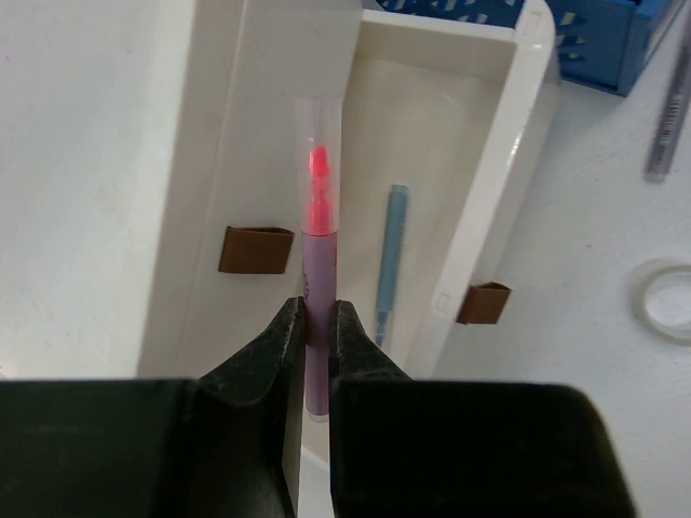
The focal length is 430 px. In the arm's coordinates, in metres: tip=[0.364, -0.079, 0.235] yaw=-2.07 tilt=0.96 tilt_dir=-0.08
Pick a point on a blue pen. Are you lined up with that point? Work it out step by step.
Blue pen: at (396, 207)
Where the gripper would land if lowered straight down: (471, 274)
Offset right in the image ≈ -0.026 m
Offset up in the image ≈ 0.047 m
Image right, in the arm's axes = (cos(yaw), sin(yaw)) = (cos(-2.07), sin(-2.07)) = (-0.479, -0.878)
Image up, in the arm's axes = (-sin(yaw), cos(yaw)) = (0.878, -0.479)
Move = offset right · image right + offset up · image up = -0.026 · (-0.479, -0.878) + 0.047 · (0.878, -0.479) = (0.054, 0.000) m
Target = tip + move = (0.364, -0.079) + (0.054, 0.000) = (0.418, -0.079) m
Length of the move = √(0.054² + 0.000²) = 0.054 m
Lined up (within 0.02 m)? 0.054 ≥ 0.02, so no
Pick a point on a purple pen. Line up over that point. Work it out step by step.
Purple pen: at (322, 220)
Where the gripper would land if lowered straight down: (471, 274)
Offset right in the image ≈ 0.018 m (measured parallel to the ground, though from here the point appears left of the landing spot)
Offset up in the image ≈ 0.030 m
Image right, in the arm's axes = (cos(yaw), sin(yaw)) = (cos(-2.07), sin(-2.07)) = (-0.479, -0.878)
Image up, in the arm's axes = (-sin(yaw), cos(yaw)) = (0.878, -0.479)
Move = offset right · image right + offset up · image up = 0.018 · (-0.479, -0.878) + 0.030 · (0.878, -0.479) = (0.018, -0.030) m
Target = tip + move = (0.364, -0.079) + (0.018, -0.030) = (0.382, -0.109) m
Length of the move = √(0.018² + (-0.030)²) = 0.035 m
Lined up before moving (within 0.02 m)? 0.035 ≥ 0.02, so no
